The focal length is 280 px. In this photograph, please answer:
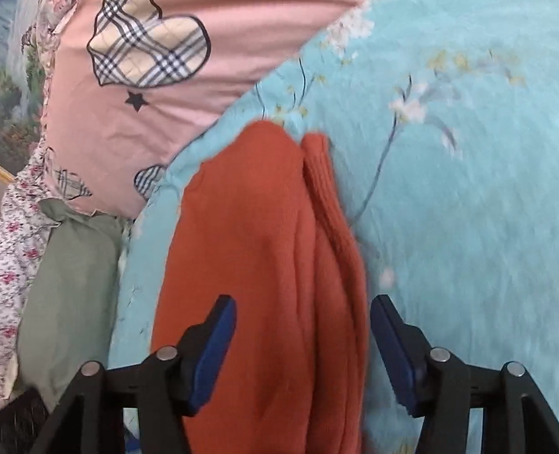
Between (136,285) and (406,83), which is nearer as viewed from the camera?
(406,83)

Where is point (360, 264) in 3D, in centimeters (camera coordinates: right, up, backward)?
(4.3, -2.0, -14.3)

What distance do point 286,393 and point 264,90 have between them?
31.8 centimetres

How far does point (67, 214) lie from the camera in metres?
0.65

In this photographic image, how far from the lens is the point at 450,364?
63 mm

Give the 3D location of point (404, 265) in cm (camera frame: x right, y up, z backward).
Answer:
(6.5, -2.0, -13.2)

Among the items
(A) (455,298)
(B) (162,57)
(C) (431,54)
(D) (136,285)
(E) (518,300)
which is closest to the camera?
(E) (518,300)

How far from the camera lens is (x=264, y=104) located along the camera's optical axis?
31.4cm

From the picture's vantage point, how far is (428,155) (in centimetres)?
13.6

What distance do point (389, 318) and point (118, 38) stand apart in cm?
42.4

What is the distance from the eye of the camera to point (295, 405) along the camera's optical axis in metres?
0.12

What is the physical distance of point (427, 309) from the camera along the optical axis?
0.11m

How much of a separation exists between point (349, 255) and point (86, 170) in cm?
61.9

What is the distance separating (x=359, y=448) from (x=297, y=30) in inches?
14.70

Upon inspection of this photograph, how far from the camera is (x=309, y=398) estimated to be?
11.9 cm

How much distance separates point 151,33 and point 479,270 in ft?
1.31

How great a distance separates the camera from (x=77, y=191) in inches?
23.38

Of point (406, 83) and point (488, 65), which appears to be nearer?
point (488, 65)

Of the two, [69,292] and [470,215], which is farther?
[69,292]

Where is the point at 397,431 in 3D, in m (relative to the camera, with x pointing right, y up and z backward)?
(0.053, -0.097, -0.094)

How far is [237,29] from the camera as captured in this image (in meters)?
0.26

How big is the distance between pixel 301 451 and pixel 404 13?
0.34m

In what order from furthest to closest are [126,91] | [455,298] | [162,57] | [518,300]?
[126,91]
[162,57]
[455,298]
[518,300]
